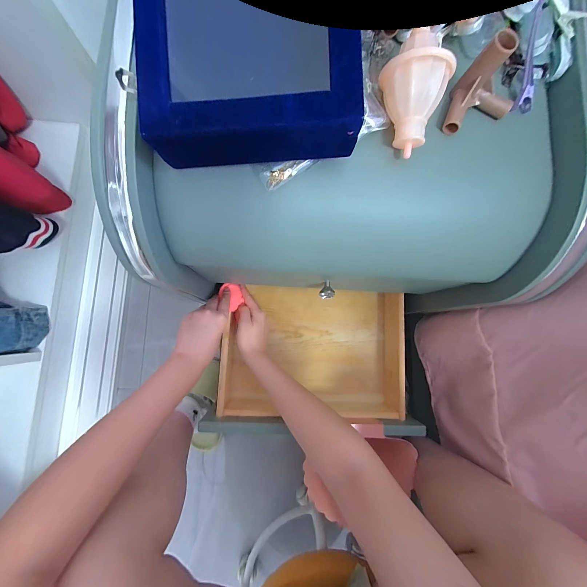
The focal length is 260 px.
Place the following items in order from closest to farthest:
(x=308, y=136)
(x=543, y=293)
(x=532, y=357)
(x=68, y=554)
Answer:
(x=308, y=136), (x=68, y=554), (x=543, y=293), (x=532, y=357)

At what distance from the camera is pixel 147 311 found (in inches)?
25.86

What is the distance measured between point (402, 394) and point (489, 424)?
0.419 ft

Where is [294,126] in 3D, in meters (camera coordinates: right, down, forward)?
(0.001, -0.113, 0.176)

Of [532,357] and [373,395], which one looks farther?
[373,395]

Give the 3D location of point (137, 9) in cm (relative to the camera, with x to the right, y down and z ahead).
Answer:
(-10.7, -19.4, 17.8)

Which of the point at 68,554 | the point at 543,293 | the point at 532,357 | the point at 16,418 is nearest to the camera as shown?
the point at 68,554

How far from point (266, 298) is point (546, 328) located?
0.418 meters

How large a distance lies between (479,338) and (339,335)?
0.237 meters

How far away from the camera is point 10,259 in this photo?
1.831ft

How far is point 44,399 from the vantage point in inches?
21.40

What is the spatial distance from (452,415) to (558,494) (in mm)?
155

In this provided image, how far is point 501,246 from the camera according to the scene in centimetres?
28.7

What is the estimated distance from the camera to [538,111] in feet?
0.838

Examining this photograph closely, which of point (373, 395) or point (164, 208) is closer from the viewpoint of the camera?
point (164, 208)

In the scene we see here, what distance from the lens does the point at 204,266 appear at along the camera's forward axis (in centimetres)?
32.3

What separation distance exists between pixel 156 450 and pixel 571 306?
541 millimetres

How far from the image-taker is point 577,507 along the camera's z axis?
0.905ft

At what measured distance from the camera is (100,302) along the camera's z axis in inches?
24.67

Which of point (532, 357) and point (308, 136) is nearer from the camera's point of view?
point (308, 136)

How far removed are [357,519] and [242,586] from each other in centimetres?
49.6

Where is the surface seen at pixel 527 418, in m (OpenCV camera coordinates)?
(0.292, 0.156, 0.326)

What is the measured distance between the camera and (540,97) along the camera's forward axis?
0.258 m
